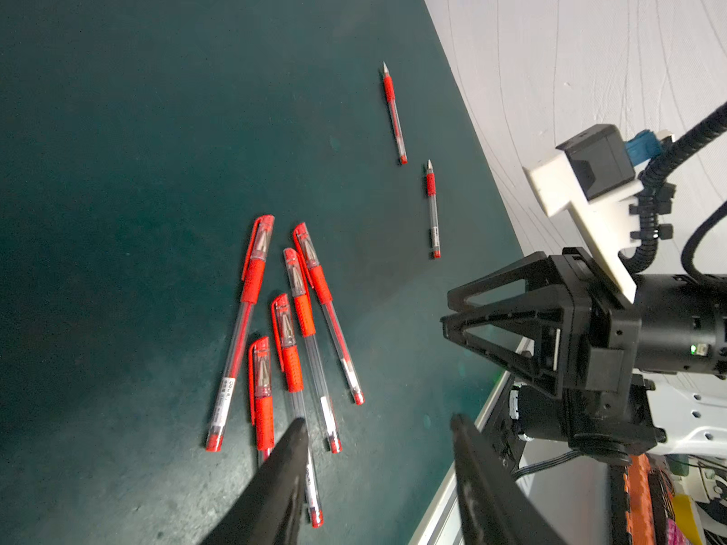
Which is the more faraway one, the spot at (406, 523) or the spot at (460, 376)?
Probably the spot at (460, 376).

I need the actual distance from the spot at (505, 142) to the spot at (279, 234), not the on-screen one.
About 52.3 cm.

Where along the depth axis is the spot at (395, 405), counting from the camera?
About 28.1 cm from the camera.

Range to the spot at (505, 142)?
Looks like 57.7 cm.

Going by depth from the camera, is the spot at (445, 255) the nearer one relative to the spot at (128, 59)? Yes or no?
no

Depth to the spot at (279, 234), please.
Around 24.3 cm.

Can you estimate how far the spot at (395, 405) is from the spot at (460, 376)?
Close to 11.4 cm.

